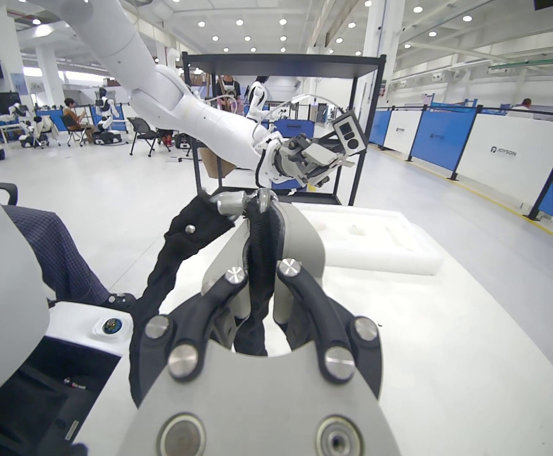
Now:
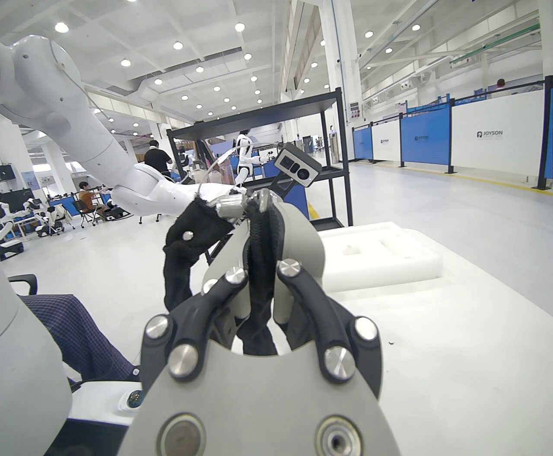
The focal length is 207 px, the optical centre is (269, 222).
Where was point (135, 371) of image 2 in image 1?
[111, 298]
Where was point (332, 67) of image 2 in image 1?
[371, 33]
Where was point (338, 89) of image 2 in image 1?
[383, 56]
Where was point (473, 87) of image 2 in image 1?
[502, 99]
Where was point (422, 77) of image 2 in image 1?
[456, 73]
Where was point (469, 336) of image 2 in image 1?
[452, 335]
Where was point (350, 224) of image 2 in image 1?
[350, 205]
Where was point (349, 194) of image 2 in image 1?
[359, 174]
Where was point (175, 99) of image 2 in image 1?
[190, 23]
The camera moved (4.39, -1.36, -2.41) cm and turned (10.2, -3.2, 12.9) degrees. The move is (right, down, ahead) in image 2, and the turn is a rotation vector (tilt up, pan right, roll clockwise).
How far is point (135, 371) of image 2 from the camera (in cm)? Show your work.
In image 1: (111, 298)
Lens distortion: too large to triangulate
Depth: about 91.1 cm
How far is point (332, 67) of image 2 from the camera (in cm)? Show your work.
In image 1: (371, 33)
Lens distortion: too large to triangulate
Depth: about 360.6 cm
